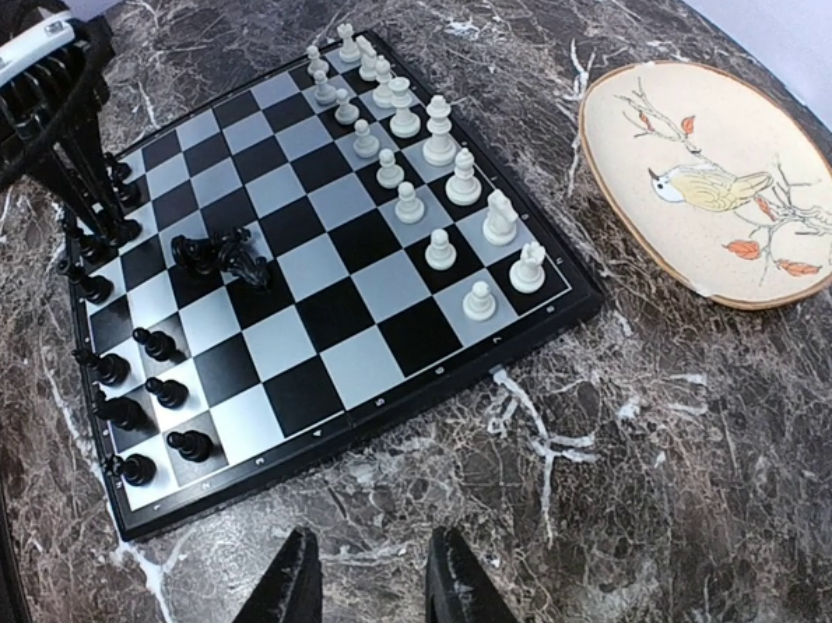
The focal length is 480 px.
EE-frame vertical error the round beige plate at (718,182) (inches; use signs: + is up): 2
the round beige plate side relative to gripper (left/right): right
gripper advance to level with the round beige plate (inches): 8
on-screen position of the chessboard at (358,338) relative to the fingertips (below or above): above
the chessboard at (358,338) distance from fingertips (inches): 6
